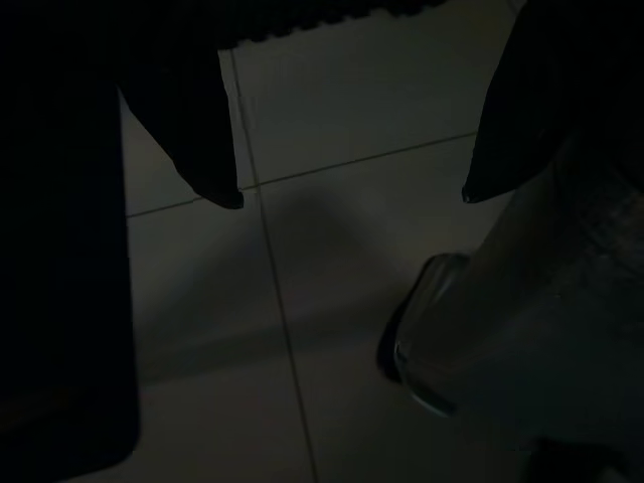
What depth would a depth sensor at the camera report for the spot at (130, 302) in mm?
Looks like 619mm.
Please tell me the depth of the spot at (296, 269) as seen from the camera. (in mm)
About 610mm.
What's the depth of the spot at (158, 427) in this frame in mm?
Approximately 553mm.
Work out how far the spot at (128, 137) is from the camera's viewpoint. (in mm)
716mm or so.
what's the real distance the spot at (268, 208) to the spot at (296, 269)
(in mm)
roughly 113mm
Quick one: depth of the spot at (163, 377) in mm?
The spot at (163, 377) sits about 578mm away.
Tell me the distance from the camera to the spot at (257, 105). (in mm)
It's 712mm away.
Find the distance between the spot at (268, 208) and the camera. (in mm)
The depth is 646mm.
